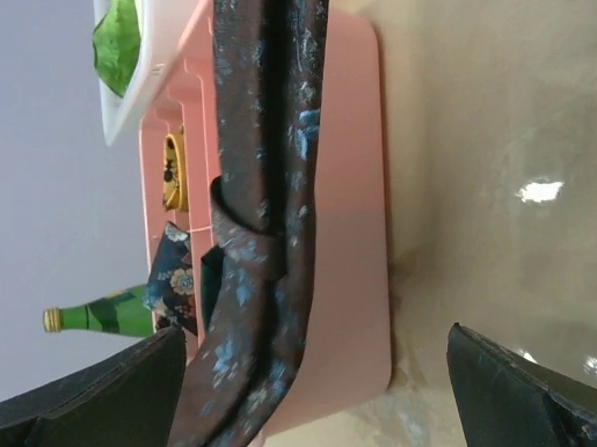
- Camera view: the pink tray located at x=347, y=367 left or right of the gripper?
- Relative to my fingers, the pink tray located at x=347, y=367 is on my right.
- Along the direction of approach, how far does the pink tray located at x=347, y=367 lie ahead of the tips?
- The forward offset of the pink tray located at x=347, y=367 from the gripper's fingertips along the approach axis is 3.5 cm.
